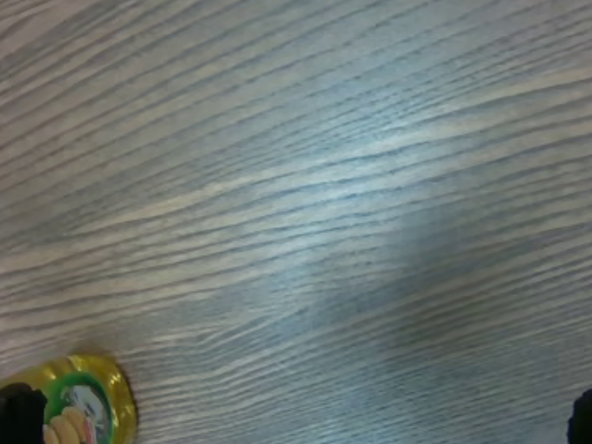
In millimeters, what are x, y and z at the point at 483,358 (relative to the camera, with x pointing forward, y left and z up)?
(251, -91, -66)

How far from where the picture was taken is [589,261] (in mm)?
241

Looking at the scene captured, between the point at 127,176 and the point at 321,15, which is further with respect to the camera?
the point at 127,176

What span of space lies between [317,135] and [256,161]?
3.4 cm

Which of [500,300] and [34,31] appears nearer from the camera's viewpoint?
[500,300]

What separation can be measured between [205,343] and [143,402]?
4.7cm

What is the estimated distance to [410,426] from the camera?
258 millimetres

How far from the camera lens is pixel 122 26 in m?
0.28

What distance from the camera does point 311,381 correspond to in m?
0.27

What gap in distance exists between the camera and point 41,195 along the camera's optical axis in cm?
29.2

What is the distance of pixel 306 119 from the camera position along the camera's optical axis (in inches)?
10.42

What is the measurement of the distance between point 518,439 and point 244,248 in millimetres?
163

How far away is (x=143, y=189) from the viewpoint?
0.922 feet

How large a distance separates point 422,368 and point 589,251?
0.10m

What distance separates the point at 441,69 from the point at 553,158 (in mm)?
68

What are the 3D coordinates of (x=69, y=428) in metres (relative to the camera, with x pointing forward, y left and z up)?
(0.236, 0.100, -0.091)

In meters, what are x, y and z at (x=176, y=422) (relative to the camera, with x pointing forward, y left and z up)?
(0.280, 0.063, -0.105)

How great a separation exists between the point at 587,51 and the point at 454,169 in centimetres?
8.2

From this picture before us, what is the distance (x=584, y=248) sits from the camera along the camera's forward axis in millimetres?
242

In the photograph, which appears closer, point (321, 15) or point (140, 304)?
point (321, 15)

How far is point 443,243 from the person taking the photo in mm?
254
